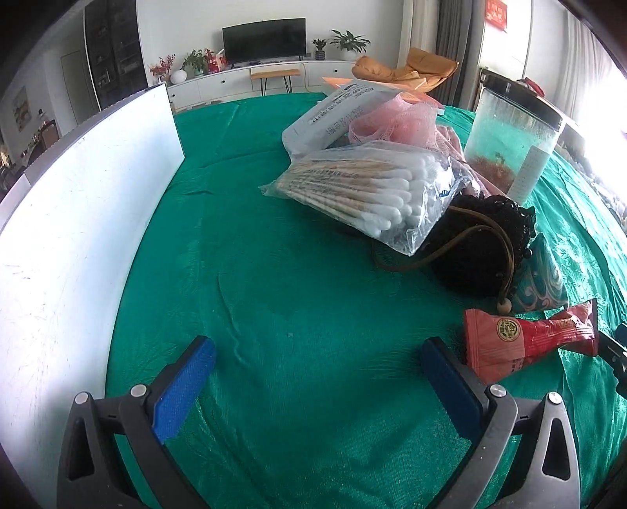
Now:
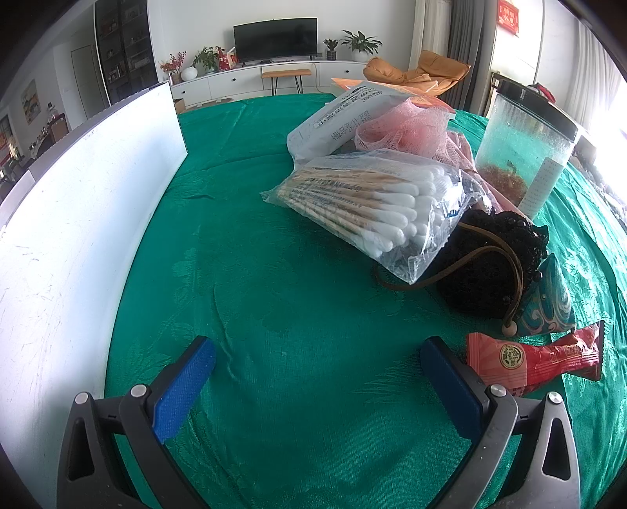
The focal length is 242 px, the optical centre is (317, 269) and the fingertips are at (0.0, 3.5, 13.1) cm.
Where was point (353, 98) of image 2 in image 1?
[345, 95]
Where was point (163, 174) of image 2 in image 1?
[163, 174]
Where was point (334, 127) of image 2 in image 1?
[328, 122]
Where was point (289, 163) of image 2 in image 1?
[285, 159]
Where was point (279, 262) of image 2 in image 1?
[281, 250]
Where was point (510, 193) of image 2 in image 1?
[498, 181]
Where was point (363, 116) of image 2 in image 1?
[356, 112]
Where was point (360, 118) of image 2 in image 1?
[353, 113]
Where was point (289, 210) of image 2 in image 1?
[289, 200]
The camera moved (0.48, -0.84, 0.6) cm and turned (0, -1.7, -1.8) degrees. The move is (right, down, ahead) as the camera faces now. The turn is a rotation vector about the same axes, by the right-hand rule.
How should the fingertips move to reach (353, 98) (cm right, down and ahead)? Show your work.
Match in image 1: (345, 95)
Lens distortion: too large to triangulate
Depth ≈ 17.5 cm
Right of the camera ≈ 3.3 cm
Down from the camera ≈ -15.2 cm
Offset = (right, down, depth) - fingertips = (3.3, -15.2, 17.5) - (0.0, 3.5, 13.1) = (3.3, -18.7, 4.4) cm
If I closed now, would that point be between the fingertips? no
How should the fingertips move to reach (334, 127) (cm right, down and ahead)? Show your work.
Match in image 1: (328, 122)
Lens distortion: too large to triangulate
Depth ≈ 17.8 cm
Right of the camera ≈ 1.5 cm
Down from the camera ≈ -12.0 cm
Offset = (right, down, depth) - fingertips = (1.5, -12.0, 17.8) - (0.0, 3.5, 13.1) = (1.5, -15.5, 4.7) cm
If I closed now, would that point be between the fingertips? no
